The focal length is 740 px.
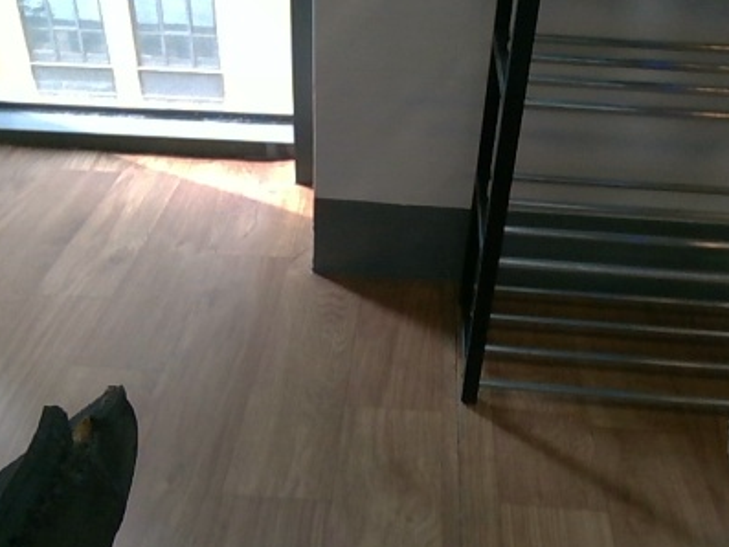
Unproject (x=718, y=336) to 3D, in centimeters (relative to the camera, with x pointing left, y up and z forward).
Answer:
(-41.5, -7.4, 85.7)

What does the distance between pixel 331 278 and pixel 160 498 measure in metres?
0.395

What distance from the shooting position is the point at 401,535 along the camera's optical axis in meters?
0.666

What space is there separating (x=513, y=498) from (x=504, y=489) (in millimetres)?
12

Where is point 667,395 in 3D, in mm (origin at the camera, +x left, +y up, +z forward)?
(-329, -133, 798)

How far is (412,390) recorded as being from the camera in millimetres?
809

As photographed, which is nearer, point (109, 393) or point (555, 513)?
point (109, 393)

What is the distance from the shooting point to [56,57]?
1.447 metres

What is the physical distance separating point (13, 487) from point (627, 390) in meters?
0.812

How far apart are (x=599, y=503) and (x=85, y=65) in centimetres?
125.7

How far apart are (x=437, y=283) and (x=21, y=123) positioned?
0.938m

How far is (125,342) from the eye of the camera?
0.881 metres

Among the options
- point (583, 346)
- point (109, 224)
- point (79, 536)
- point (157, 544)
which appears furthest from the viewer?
point (109, 224)

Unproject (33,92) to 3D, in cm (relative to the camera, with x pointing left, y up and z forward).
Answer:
(67.7, 37.1, 148.4)

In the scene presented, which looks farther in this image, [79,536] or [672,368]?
[672,368]

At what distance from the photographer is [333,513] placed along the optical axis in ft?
2.245

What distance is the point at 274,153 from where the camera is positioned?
1338mm

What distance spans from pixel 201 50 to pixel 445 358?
0.879 meters

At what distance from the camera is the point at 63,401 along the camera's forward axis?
0.795 m

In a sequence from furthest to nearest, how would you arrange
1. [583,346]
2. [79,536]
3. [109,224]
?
[109,224], [583,346], [79,536]

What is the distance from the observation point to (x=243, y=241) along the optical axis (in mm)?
1088

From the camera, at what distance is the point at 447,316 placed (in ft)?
3.009

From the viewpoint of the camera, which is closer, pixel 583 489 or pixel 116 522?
pixel 116 522
